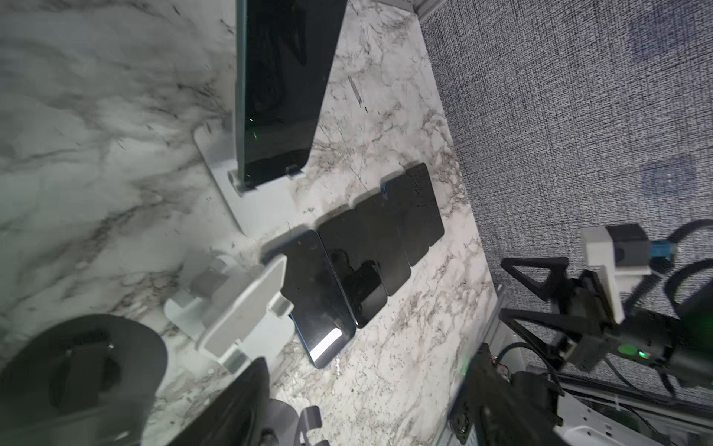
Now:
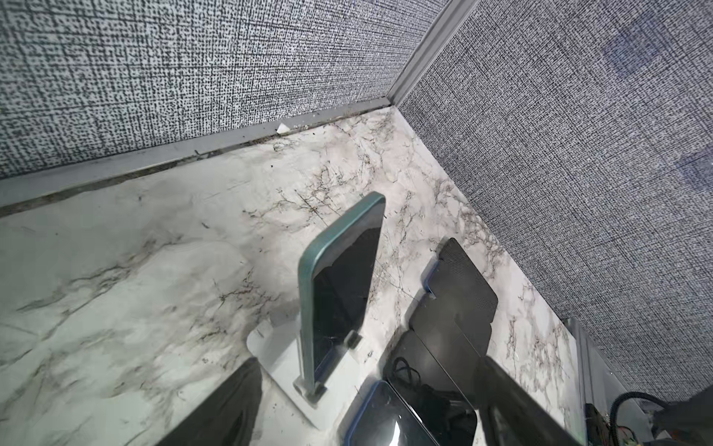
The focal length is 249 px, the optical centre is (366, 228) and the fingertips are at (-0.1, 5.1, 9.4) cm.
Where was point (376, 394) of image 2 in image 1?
[305, 237]
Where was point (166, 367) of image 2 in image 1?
[109, 112]
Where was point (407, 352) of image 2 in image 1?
[344, 224]
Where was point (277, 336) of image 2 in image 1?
[225, 144]
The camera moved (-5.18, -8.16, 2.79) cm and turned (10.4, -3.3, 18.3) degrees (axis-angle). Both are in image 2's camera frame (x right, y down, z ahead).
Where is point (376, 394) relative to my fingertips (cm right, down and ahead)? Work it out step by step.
Same point in image 1: (305, 237)
Lens distortion: small, but non-square pixels can throw off triangulation
Depth ~ 26.4 cm
Right of the camera ~ 1.0 cm
Down from the camera ~ 16.4 cm
From the fingertips = (right, down, depth) - fingertips = (1.0, 16.4, 26.4) - (-0.1, 5.1, 9.4) = (1.1, 11.3, 17.0) cm
Is that point where the fingertips would close? no
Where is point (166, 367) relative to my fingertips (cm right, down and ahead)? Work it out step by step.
Same point in image 1: (109, 112)
Lens distortion: small, but non-square pixels can throw off triangulation
Depth ~ 19.1 cm
Right of the camera ~ -15.4 cm
Down from the camera ~ 9.9 cm
From the fingertips = (right, down, depth) - fingertips = (-15.4, 9.9, 19.1) - (-0.1, 5.1, 9.4) = (-15.3, 4.8, 9.7) cm
Is that point where the fingertips would close? no
